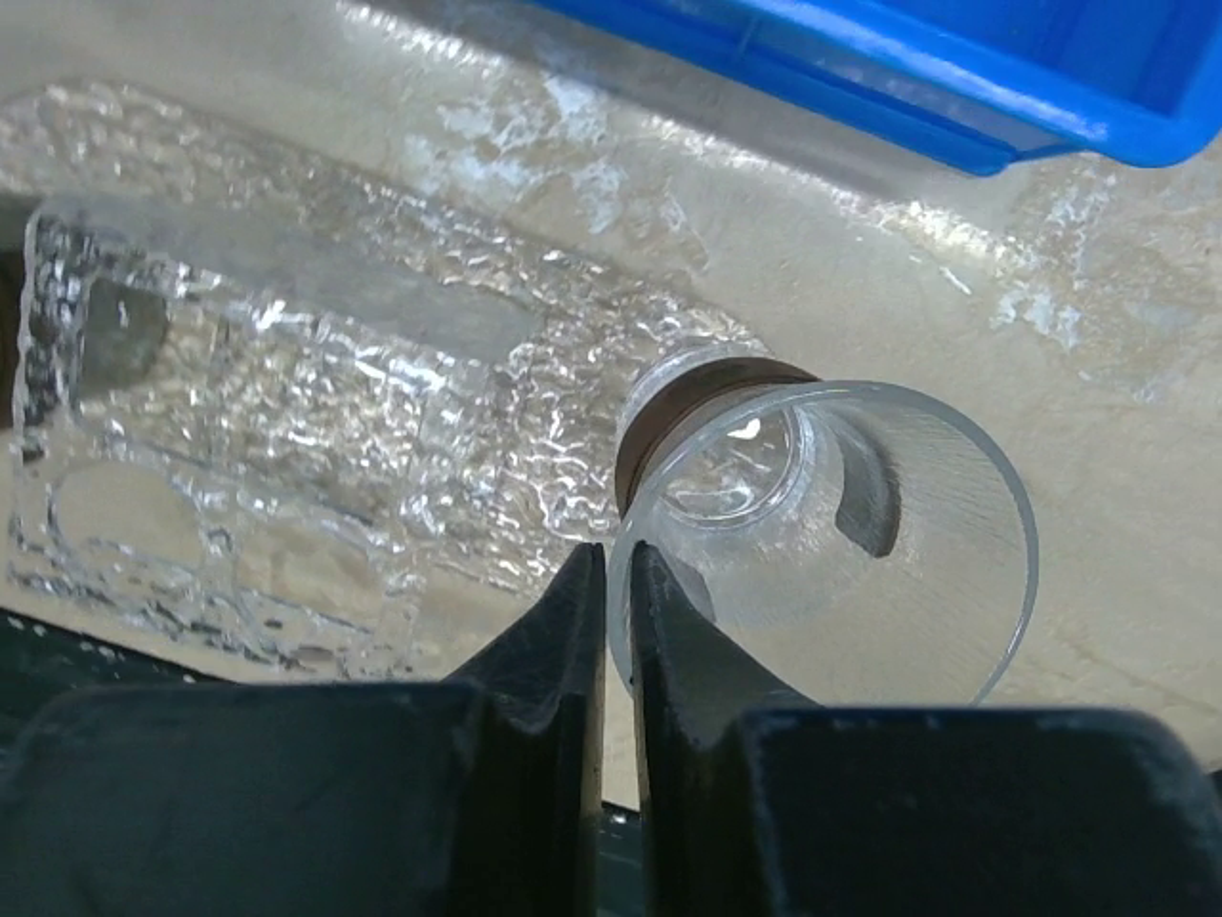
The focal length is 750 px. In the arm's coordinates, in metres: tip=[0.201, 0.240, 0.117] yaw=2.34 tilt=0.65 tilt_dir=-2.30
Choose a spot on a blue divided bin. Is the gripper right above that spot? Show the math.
Blue divided bin: at (978, 85)
Where the gripper would land: (641, 450)
Offset right in the image ≈ 0.068 m
Offset up in the image ≈ 0.090 m
Image right, in the arm's axes = (cos(yaw), sin(yaw)) = (cos(2.34), sin(2.34)) = (-0.696, 0.718)
Image up, in the arm's axes = (-sin(yaw), cos(yaw)) = (-0.718, -0.696)
Move = offset right × image right + offset up × image up = 0.068 × (-0.696, 0.718) + 0.090 × (-0.718, -0.696) = (-0.112, -0.014) m
Goal = tip + move = (0.201, 0.240) + (-0.112, -0.014) = (0.089, 0.226) m
Length of the move = √((-0.112)² + (-0.014)²) = 0.113 m
Lined up (within 0.02 m)? 0.113 ≥ 0.02, so no
